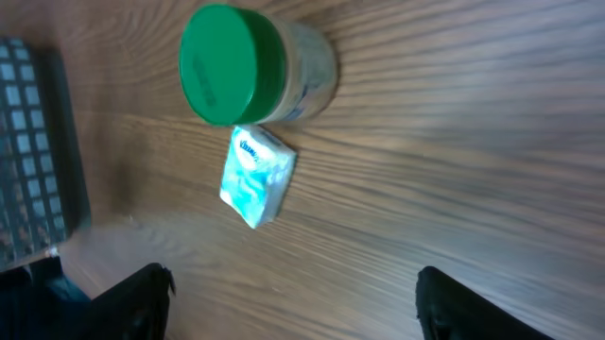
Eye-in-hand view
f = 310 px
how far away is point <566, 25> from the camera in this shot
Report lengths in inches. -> Approximately 5.7 inches.
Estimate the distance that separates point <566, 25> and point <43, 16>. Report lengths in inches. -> It's about 27.8 inches.
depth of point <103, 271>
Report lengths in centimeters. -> I'd say 59.0 centimeters.
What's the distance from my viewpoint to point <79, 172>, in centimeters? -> 55.7 centimeters, roughly.
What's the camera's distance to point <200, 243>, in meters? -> I'd say 0.368 meters.
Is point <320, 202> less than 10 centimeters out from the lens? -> no
